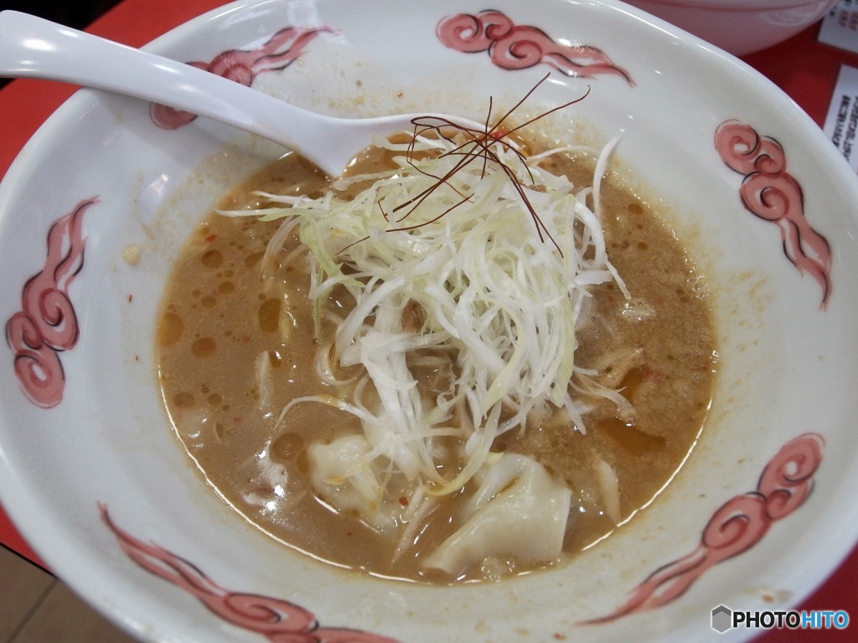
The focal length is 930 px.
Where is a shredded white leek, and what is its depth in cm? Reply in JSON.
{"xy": [457, 290], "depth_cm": 23.0}
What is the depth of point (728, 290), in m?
0.24
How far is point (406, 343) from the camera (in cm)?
23.1
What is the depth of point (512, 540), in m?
0.21
